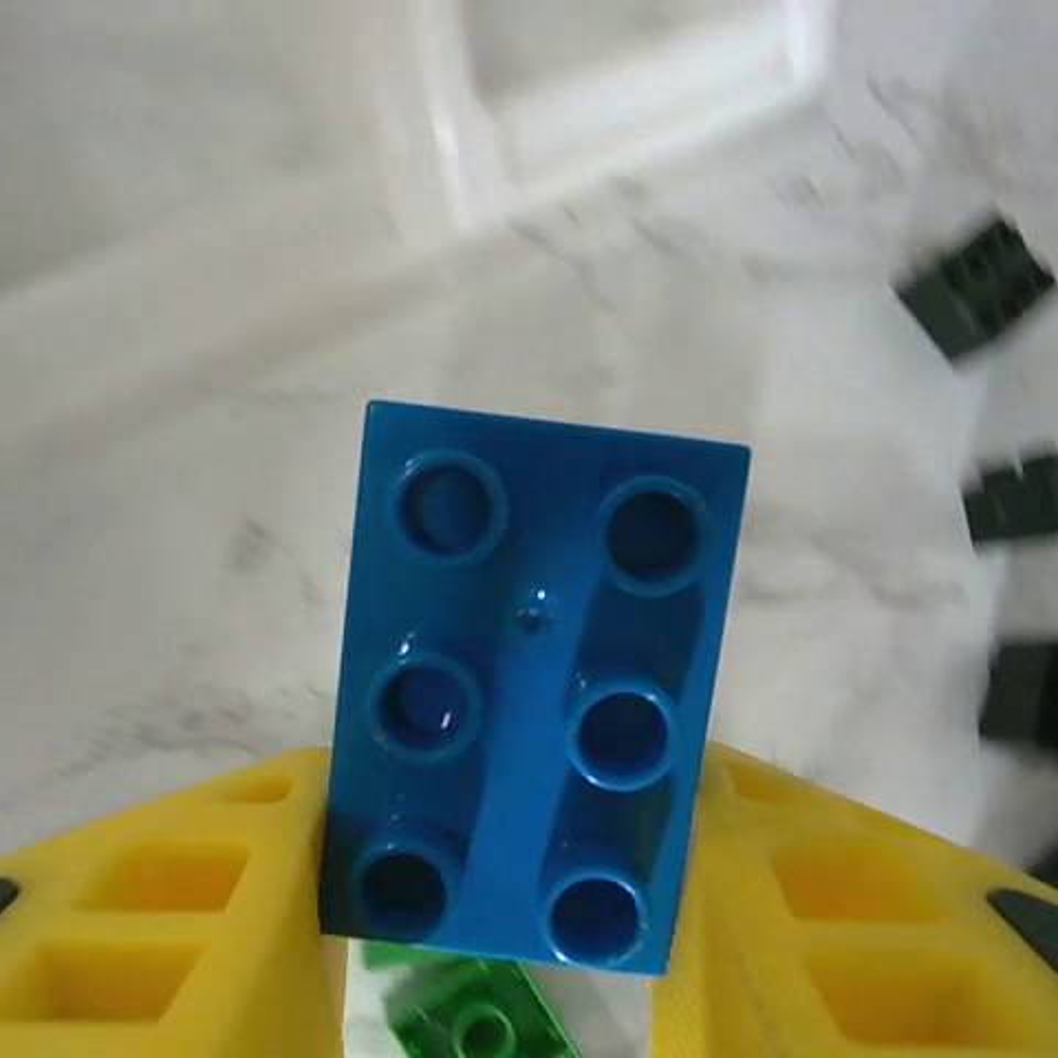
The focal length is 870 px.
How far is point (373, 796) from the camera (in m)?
0.074
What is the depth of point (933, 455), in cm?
26.1
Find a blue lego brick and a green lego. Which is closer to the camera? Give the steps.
Blue lego brick: pixel (545, 563), depth ≈ 7.1 cm
Green lego: pixel (472, 1008), depth ≈ 18.9 cm
Compare the depths: 7.1 < 18.9
Answer: blue lego brick
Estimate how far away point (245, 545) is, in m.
0.218
